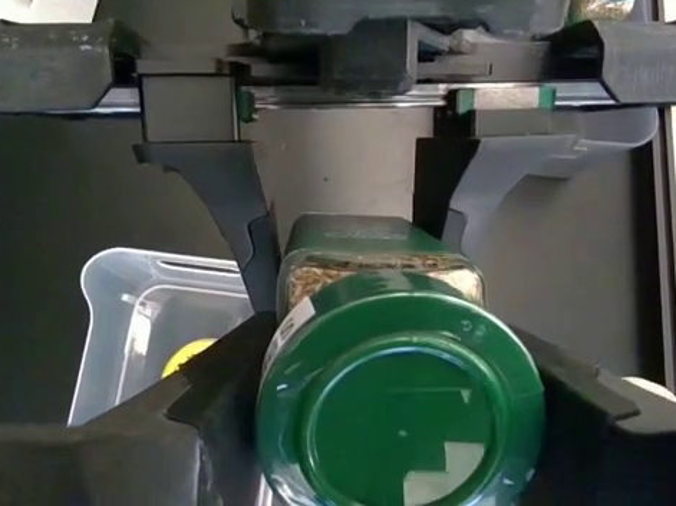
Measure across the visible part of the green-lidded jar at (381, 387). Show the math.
Physical size ≈ 4.3 cm
Edges: (261, 387), (541, 387)
Size in pixels = 541 - 261 = 280 px
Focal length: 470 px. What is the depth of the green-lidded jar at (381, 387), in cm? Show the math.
Depth = focal length · physical size / size in pixels = 470 · 4.3 / 280 = 7.2 cm
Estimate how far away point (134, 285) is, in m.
0.351
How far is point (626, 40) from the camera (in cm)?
11.5
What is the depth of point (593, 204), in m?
0.413
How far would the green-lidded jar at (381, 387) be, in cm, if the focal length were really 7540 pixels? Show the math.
Depth = focal length · physical size / size in pixels = 7540 · 4.3 / 280 = 115.8 cm
